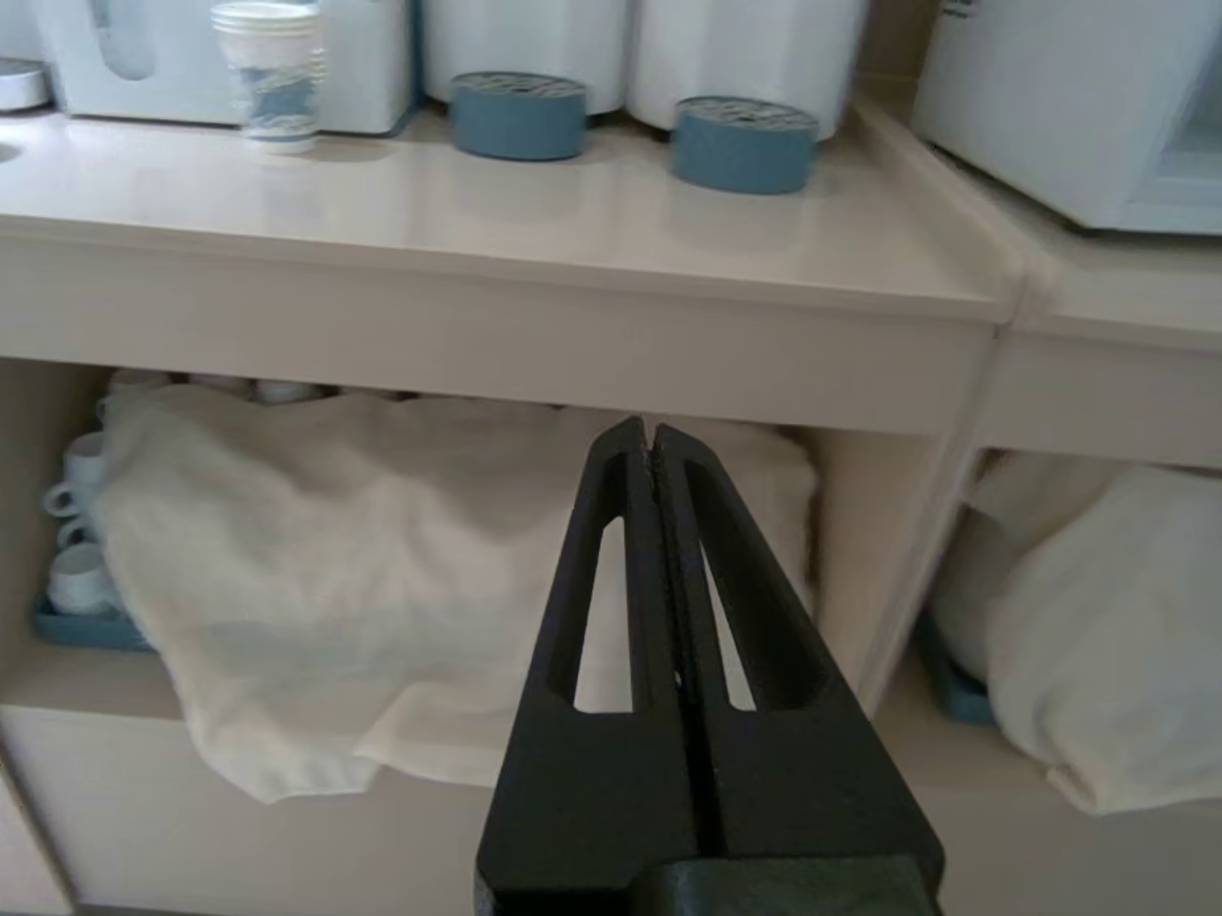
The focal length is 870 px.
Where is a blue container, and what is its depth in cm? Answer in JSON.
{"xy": [741, 137], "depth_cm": 68.0}
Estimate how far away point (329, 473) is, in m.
0.849
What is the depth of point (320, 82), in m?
0.726
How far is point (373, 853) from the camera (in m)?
0.954
